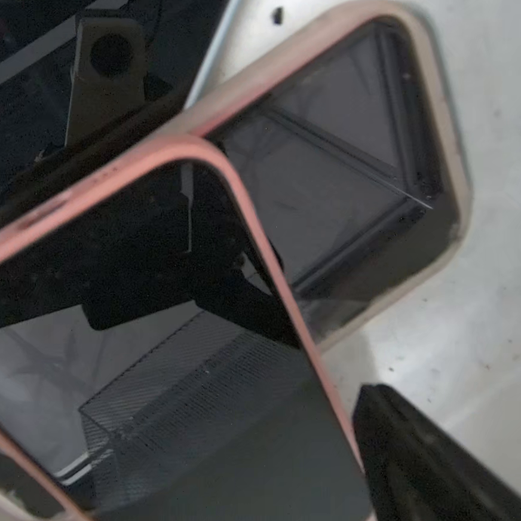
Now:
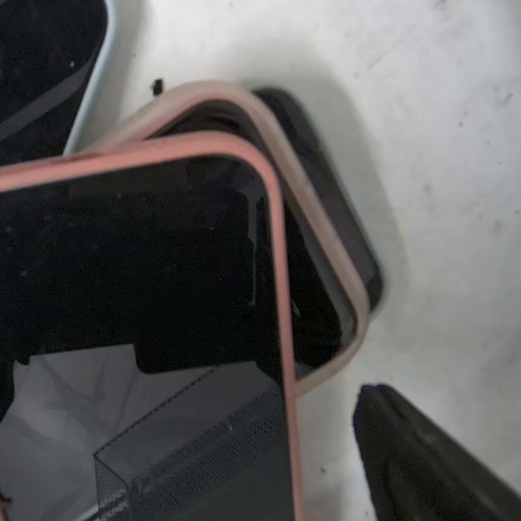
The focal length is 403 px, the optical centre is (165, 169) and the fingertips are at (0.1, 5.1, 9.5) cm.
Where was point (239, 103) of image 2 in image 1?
[402, 19]
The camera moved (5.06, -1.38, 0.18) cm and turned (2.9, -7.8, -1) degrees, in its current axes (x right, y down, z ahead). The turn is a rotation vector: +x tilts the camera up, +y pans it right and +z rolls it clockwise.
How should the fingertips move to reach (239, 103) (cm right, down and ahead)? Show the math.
Match in image 1: (402, 19)
Lens distortion: small
Corrected for the turn = (402, 19) rotated by (-2.9, 7.8, 1) degrees = (480, 34)
Disparity in x = 480 - 239 = 241 px
Pixels from centre = 480 - 165 = 315 px
Depth = (focal length × move right - pixels from centre × move ahead) / disparity = (403 × 5.06 - 315 × 0.18) / 241 = (2039.18 - 56.7) / 241 = 1982.48 / 241 = 8.2 cm
Right of the camera = (x - centre x) × depth / focal length = (239 - 165) × 8.2 / 403 = 1.5 cm
Down from the camera = (y - centre y) × depth / focal length = (103 - 169) × 8.2 / 403 = -1.3 cm
From the fingertips = (right, down, depth) - fingertips = (1.5, -1.3, 8.2) - (0.1, 5.1, 9.5) = (1.4, -6.4, -1.3) cm
Between the fingers? no
